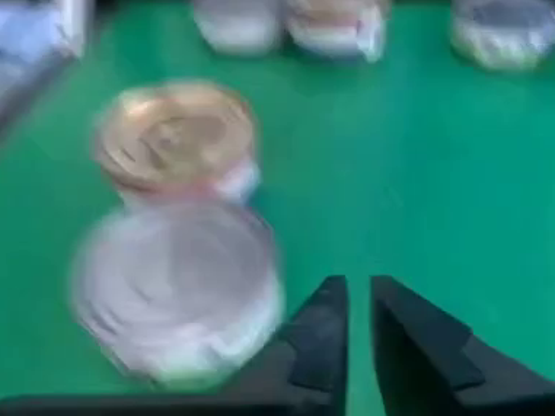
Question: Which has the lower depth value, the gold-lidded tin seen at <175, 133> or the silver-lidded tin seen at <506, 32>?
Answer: The gold-lidded tin

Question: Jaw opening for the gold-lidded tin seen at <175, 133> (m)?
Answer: Approx. 0.085 m

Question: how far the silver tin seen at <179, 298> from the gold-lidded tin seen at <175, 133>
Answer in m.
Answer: Approx. 0.104 m

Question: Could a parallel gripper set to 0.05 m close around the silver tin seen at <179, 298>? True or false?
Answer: False

